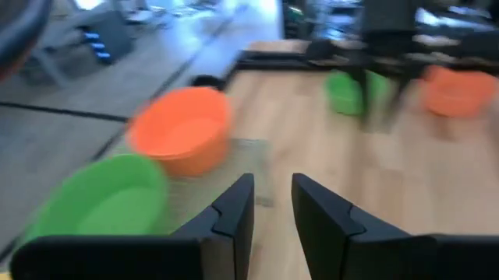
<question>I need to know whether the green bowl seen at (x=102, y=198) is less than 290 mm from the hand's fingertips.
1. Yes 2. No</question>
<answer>1. Yes</answer>
